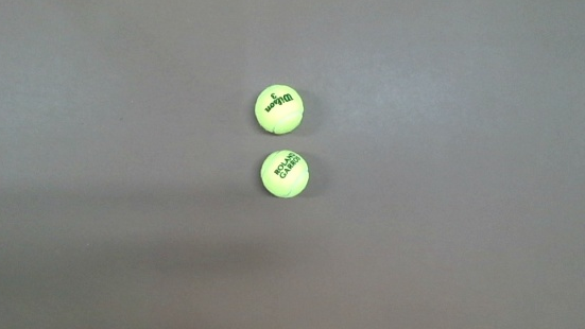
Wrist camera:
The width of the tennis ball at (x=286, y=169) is 0.066 metres.
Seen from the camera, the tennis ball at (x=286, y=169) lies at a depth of 0.571 metres.
